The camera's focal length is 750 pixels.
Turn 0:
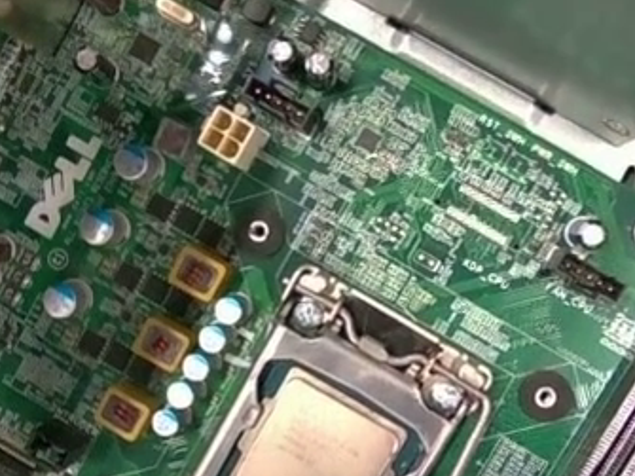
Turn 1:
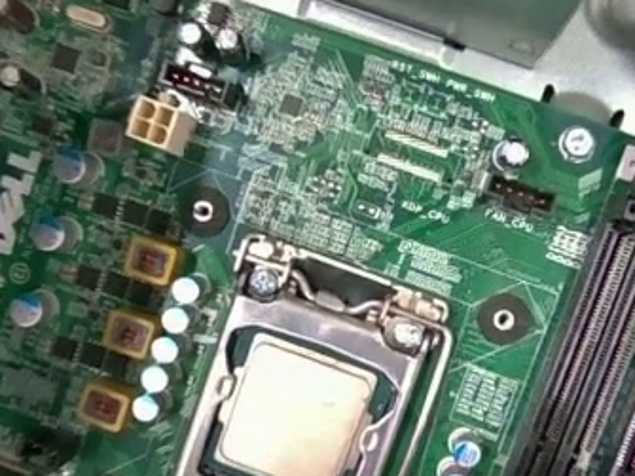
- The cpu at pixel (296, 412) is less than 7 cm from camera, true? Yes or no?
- No
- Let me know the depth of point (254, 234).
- Approximately 18.0 cm
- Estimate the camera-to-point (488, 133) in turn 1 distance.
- Approximately 17.4 cm
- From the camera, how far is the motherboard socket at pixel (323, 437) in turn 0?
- Approximately 16.6 cm
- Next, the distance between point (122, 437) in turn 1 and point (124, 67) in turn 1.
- Approximately 9.0 cm
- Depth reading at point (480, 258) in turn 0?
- Approximately 16.8 cm
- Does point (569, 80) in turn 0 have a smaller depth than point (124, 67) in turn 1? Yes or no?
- Yes
